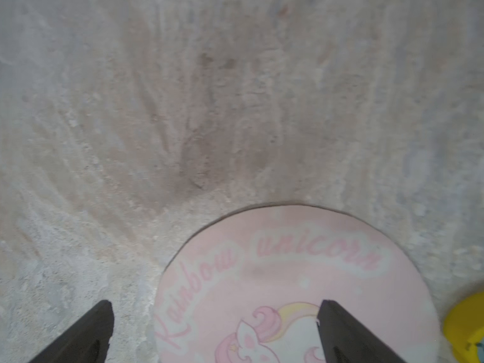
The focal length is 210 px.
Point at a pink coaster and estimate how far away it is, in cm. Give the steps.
Pixel: (246, 284)
Edges: (159, 285), (425, 285)
Size in pixels = 425 − 159 = 266 px
Real size ≈ 16.3 cm
Distance = focal length × real size / size in pixels = 210 × 16.3 / 266 = 12.9 cm
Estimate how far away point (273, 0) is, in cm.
10.6
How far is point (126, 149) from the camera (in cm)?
13.5
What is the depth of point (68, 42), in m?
0.13
